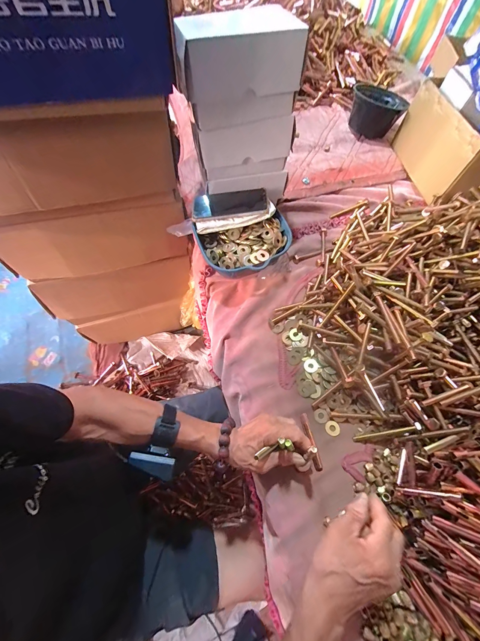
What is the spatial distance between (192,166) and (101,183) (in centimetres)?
30.3

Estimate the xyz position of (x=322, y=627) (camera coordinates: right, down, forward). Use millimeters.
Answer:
(88, 327, 276)

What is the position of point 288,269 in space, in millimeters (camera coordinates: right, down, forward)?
(103, -109, 553)

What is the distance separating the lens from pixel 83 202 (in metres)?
0.459

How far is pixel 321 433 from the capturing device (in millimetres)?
450

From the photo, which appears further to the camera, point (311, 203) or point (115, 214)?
point (311, 203)

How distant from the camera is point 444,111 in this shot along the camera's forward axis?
59.1cm

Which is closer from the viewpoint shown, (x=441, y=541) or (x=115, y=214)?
(x=441, y=541)

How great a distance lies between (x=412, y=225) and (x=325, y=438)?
453mm

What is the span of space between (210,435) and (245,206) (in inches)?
18.65

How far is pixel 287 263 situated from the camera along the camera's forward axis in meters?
0.556

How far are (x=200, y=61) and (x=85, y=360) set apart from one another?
0.905 m

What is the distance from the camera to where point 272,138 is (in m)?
0.490

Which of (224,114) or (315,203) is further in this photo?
(315,203)

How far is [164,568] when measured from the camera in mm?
470

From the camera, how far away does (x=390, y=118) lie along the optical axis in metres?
0.721

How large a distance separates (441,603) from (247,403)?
36.5 cm

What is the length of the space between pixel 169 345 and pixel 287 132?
2.329ft

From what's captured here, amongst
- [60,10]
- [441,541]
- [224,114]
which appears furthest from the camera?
[224,114]

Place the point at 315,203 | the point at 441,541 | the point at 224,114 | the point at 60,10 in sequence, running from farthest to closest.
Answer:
the point at 315,203 > the point at 224,114 > the point at 441,541 > the point at 60,10

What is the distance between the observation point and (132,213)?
53.9 cm

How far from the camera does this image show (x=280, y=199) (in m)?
0.648

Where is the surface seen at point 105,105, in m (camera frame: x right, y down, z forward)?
(-0.178, -0.285, 0.343)
